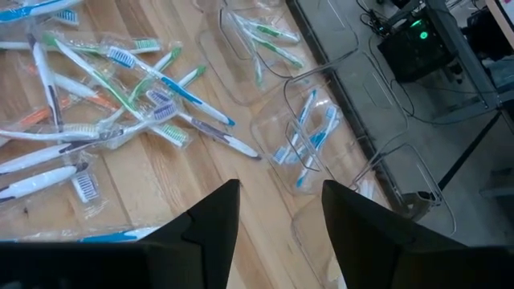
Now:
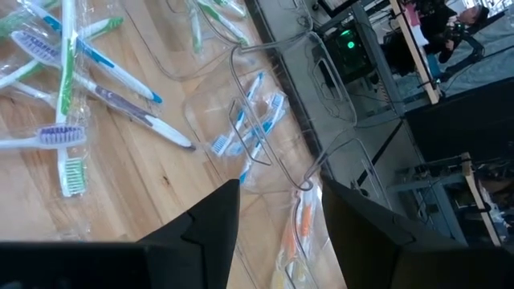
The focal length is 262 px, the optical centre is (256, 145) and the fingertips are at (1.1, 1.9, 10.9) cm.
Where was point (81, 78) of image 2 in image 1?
[182, 114]
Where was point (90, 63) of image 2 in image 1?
[187, 102]
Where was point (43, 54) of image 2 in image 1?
[162, 102]
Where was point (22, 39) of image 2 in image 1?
[152, 95]
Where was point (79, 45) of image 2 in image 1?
[180, 91]
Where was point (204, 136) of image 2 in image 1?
[267, 149]
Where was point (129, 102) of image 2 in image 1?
[213, 127]
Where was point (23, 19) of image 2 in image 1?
[151, 82]
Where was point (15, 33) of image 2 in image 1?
[148, 92]
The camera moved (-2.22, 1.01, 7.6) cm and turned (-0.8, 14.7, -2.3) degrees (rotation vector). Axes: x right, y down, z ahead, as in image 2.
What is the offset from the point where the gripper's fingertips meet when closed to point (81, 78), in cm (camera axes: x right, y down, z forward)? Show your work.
In image 1: (182, 114)
Lens distortion: small
Without the rotation = (182, 114) rotated by (0.8, -14.7, 2.3) degrees = (103, 102)
Shift in y = 102 - 78 = 24 px
Pixels from centre = 102 - 145 = -43 px
Depth = (focal length * move down - pixels from centre * move ahead) / shift = (262 * 1.01 - (-43) * 7.6) / 24 = (264.62 - (-326.8)) / 24 = 591.42 / 24 = 24.6 cm
Right of the camera ~ -16.6 cm
Down from the camera ~ -6.4 cm
From the fingertips = (right, down, depth) - fingertips = (-16.6, -6.4, 24.6) - (1.1, 1.9, 10.9) = (-17.7, -8.3, 13.7) cm
Between the fingers? no
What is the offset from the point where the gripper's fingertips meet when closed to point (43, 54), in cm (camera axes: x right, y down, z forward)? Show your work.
In image 1: (162, 102)
Lens distortion: small
Without the rotation = (162, 102) rotated by (0.8, -14.7, 2.3) degrees = (78, 86)
Shift in x = 78 - 43 = 35 px
Pixels from centre = 78 - 256 = -178 px
Depth = (focal length * move right - pixels from centre * move ahead) / shift = (262 * (-2.22) - (-178) * 7.6) / 35 = (-581.64 - (-1352.8)) / 35 = 771.16 / 35 = 22.0 cm
Right of the camera ~ -18.1 cm
Down from the camera ~ -7.6 cm
From the fingertips = (right, down, depth) - fingertips = (-18.1, -7.6, 22.0) - (1.1, 1.9, 10.9) = (-19.2, -9.5, 11.1) cm
Between the fingers? no
